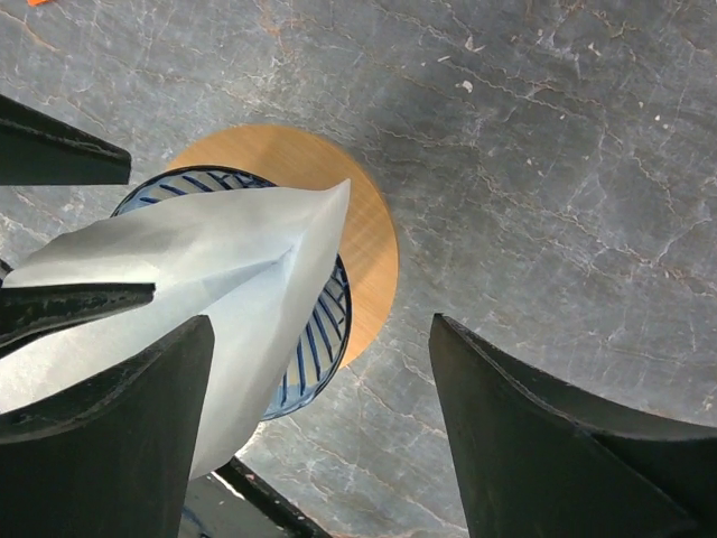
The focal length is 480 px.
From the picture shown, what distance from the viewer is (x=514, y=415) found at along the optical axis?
0.086 metres

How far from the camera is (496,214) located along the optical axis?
33.9cm

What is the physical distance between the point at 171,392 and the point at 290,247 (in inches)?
1.97

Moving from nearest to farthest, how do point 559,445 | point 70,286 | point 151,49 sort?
point 559,445
point 70,286
point 151,49

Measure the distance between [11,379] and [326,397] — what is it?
27.3 centimetres

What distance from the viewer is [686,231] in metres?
0.327

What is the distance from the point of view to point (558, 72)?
30.9 cm

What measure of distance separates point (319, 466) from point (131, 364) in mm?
351

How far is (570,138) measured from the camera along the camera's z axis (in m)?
0.319

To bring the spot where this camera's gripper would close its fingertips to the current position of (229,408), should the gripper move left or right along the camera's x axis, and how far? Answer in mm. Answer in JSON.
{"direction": "left", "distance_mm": 27}

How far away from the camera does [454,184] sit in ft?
1.105

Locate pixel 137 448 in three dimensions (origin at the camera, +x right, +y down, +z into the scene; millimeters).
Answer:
(-42, 34, 88)

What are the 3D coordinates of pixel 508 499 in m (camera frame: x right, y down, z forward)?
(0.027, 0.042, 0.090)

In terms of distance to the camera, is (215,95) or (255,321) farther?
(215,95)

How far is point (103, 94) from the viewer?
0.349 meters

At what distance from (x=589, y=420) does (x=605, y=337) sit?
1.033 feet

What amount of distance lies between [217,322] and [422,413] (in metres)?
0.287

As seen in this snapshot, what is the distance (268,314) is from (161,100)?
27.6cm

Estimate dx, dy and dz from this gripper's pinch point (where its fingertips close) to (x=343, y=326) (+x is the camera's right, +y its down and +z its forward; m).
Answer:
(0.007, 0.002, 0.017)

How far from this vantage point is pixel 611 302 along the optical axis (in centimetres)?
34.6

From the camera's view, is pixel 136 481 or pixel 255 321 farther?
pixel 255 321

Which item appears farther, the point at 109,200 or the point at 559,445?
the point at 109,200

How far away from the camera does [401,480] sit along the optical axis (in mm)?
410

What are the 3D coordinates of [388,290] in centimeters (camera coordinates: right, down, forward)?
(1.2, 1.0, 21.1)

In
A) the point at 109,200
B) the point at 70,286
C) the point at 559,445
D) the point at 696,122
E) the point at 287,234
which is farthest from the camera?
the point at 109,200

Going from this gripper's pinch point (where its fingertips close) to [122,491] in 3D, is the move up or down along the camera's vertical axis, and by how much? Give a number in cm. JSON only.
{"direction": "down", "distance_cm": 2.1}

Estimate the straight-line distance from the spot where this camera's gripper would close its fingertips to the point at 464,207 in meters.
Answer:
0.218
